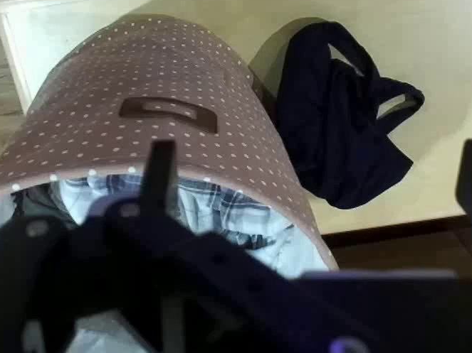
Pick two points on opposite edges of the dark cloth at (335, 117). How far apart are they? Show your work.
Actual span ≈ 25.2 cm
Endpoints: (282, 72), (404, 175)
Span in pixels = √((404 − 282)² + (175 − 72)²) = 160 px
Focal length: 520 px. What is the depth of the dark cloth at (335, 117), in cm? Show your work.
Distance = focal length × actual span / span in pixels = 520 × 25.2 / 160 = 81.9 cm
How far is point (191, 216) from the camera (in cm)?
55.5
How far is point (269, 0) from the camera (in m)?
0.780
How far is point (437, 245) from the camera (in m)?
1.353
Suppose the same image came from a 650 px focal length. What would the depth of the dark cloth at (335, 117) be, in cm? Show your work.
Distance = focal length × actual span / span in pixels = 650 × 25.2 / 160 = 102.4 cm
